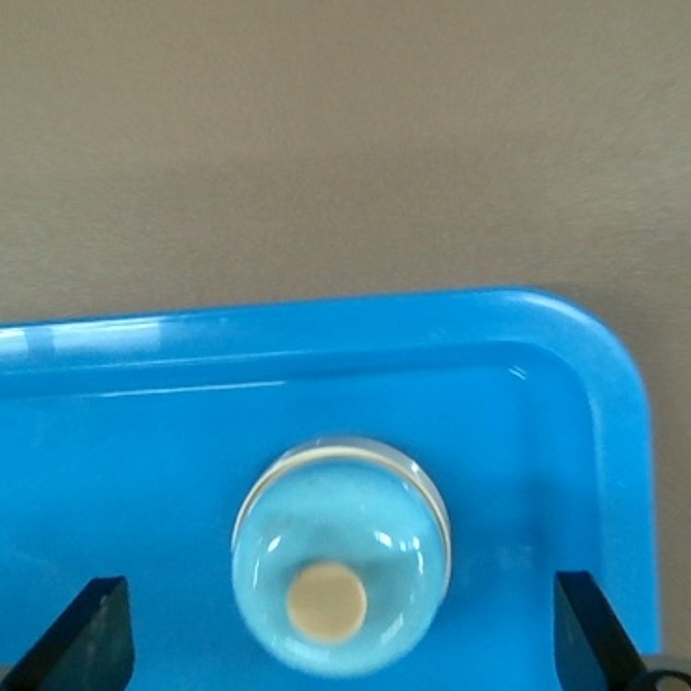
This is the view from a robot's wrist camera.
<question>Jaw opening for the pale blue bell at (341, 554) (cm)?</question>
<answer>5.7 cm</answer>
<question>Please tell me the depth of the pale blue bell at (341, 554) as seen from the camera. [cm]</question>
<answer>17.6 cm</answer>
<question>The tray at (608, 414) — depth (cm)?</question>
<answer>18.2 cm</answer>
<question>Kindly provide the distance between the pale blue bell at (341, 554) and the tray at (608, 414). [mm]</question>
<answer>75 mm</answer>
